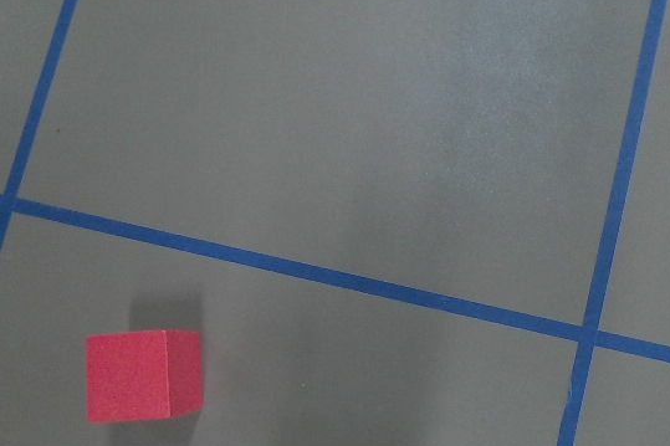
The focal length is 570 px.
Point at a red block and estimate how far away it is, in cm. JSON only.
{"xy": [144, 373], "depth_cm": 32.8}
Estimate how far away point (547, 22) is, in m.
0.385
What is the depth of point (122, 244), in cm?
38.8
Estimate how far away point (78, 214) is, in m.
0.392
